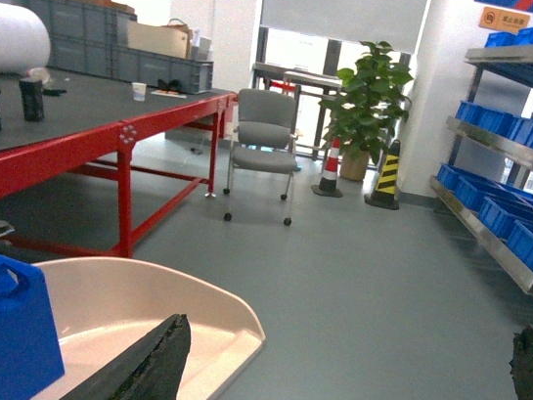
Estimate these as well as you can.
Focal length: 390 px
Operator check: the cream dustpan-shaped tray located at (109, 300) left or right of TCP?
left
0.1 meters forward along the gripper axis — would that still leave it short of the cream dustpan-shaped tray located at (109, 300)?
yes
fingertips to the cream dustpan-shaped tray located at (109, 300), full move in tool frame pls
0.183 meters left, then 0.138 meters down, then 0.173 meters forward
